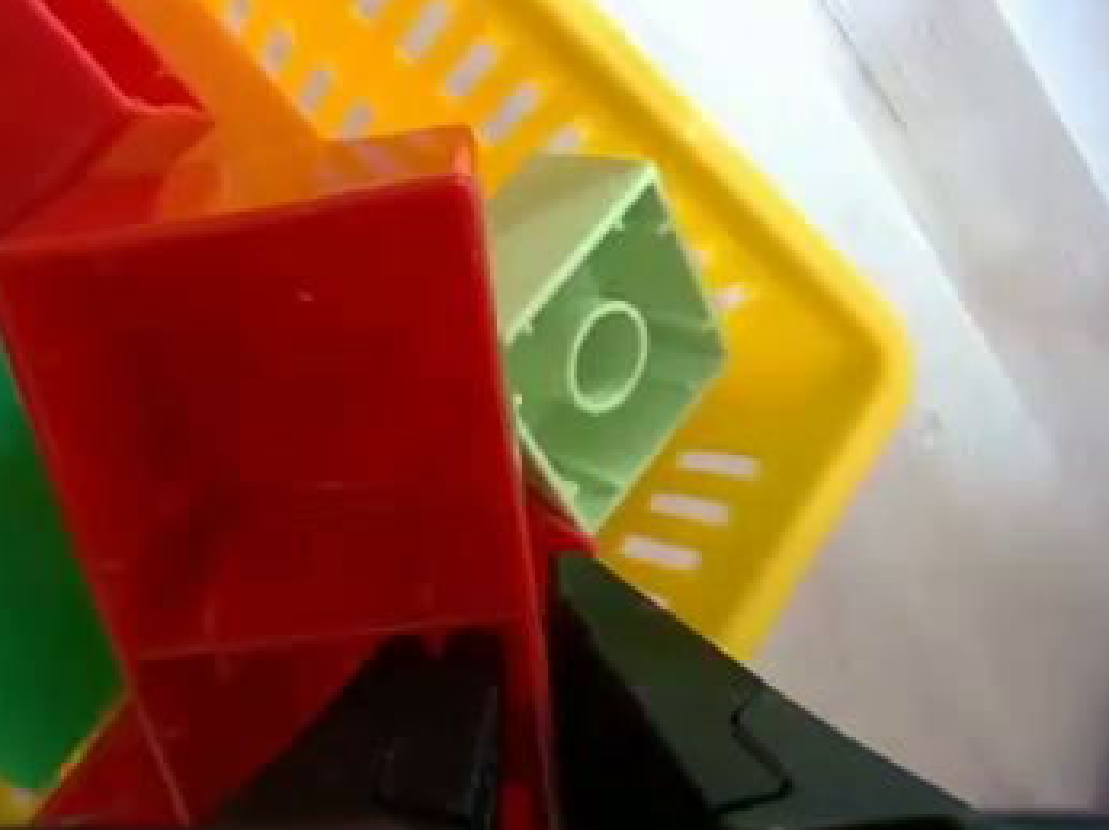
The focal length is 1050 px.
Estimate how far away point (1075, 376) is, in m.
0.205
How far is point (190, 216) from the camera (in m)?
0.070
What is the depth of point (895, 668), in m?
0.188
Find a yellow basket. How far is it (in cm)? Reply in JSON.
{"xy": [405, 14], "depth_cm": 12.5}
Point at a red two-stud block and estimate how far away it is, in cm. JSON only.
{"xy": [241, 302], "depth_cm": 7.4}
